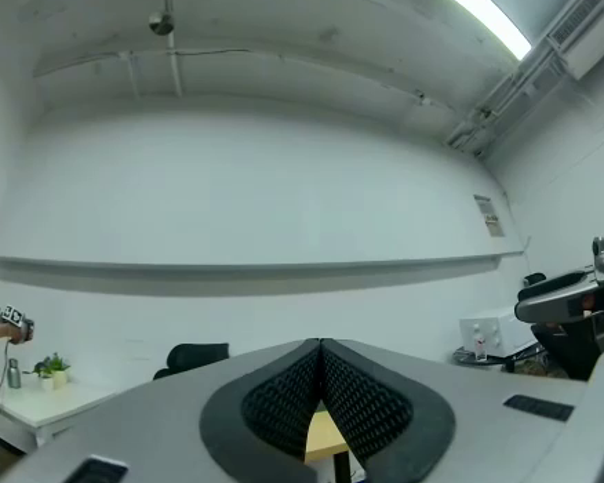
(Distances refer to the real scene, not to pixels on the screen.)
| point-to-point distance the spot at (382, 123)–the spot at (323, 425) | 264 centimetres |
| the spot at (242, 322) or the spot at (323, 425) farther away | the spot at (242, 322) |
| the spot at (367, 283) distance from lens | 143 centimetres |
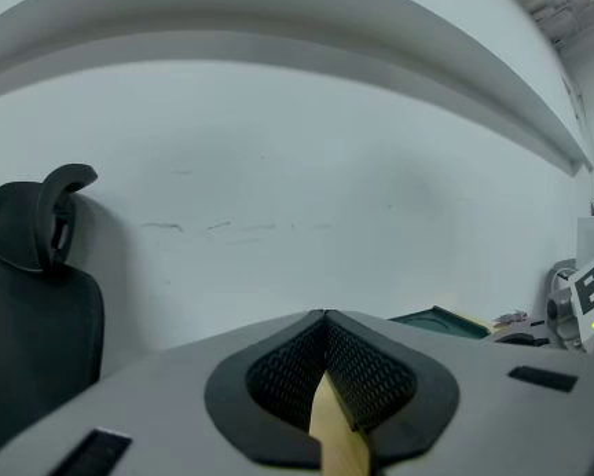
| point-to-point distance the spot at (454, 150)–the spot at (332, 106) | 39 centimetres |
| the spot at (190, 223) or the spot at (448, 224) farther away | the spot at (448, 224) |
| the spot at (454, 150) distance from lens | 46 centimetres |
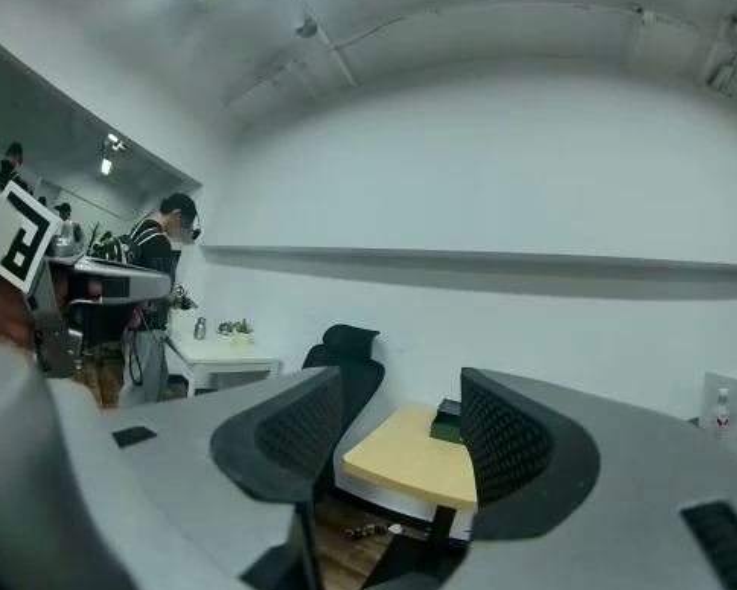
| point-to-point distance the spot at (279, 72)–the spot at (523, 235) | 256 centimetres |
| the spot at (568, 99) or the spot at (279, 72) farther away | the spot at (279, 72) |
| the spot at (424, 252) distance from lens | 110 centimetres |
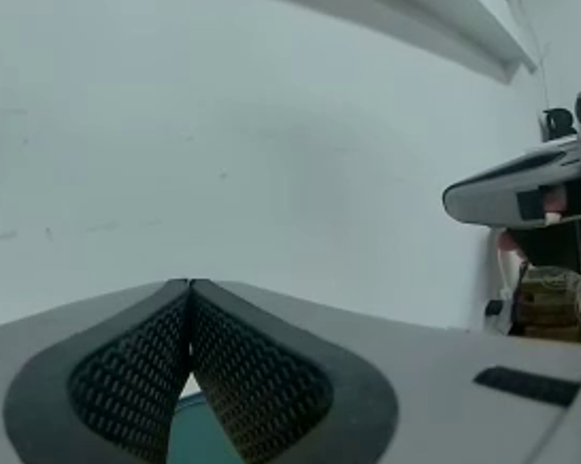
| point-to-point distance the spot at (173, 335)–the spot at (377, 88) | 70 centimetres |
| the spot at (377, 88) or the spot at (96, 28) farther away | the spot at (377, 88) |
| the spot at (107, 348) distance from lens | 7 centimetres |
